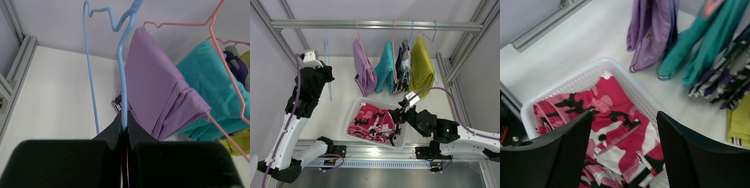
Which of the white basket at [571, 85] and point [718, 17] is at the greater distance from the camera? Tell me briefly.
The white basket at [571, 85], by depth.
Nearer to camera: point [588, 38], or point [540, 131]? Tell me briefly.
Looks like point [540, 131].
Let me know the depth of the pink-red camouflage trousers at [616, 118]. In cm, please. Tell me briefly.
40.8 cm, roughly.
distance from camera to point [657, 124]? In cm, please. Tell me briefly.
Its depth is about 15.4 cm.
